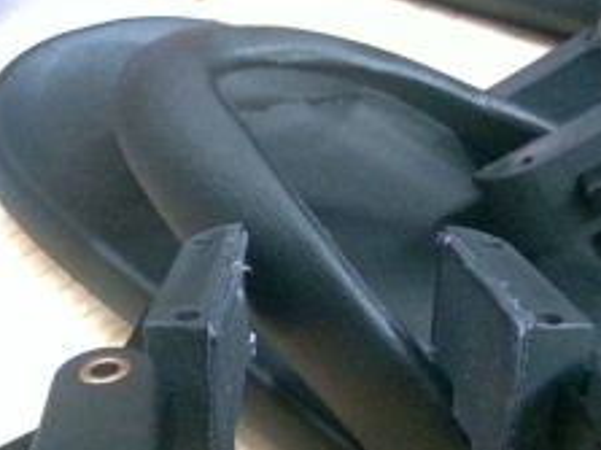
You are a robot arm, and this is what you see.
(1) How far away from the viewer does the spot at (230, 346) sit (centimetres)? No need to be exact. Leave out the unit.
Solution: 8
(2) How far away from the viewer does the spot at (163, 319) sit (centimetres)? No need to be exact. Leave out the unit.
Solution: 7
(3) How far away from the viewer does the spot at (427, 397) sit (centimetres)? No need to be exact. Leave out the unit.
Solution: 9
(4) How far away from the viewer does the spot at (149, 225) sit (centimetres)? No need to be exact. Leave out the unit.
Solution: 15
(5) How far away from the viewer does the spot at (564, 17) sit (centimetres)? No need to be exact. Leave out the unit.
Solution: 26
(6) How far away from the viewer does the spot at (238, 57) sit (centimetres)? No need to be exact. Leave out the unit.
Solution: 13
